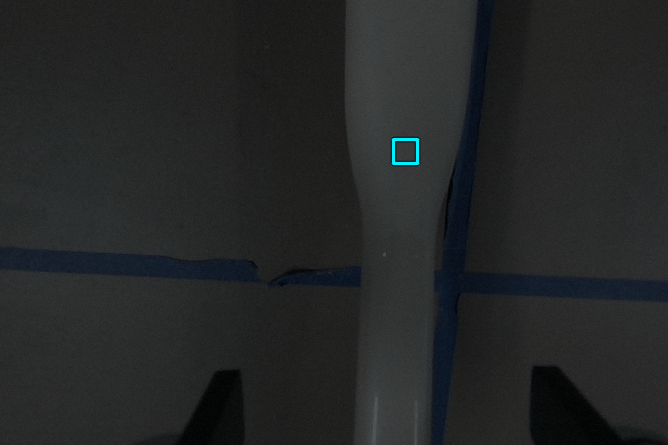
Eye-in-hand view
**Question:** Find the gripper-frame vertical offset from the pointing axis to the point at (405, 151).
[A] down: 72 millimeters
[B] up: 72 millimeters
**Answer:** [B]

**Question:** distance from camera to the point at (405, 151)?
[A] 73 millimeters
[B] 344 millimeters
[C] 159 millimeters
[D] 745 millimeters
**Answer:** [C]

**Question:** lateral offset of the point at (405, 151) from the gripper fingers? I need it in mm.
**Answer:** right: 6 millimeters

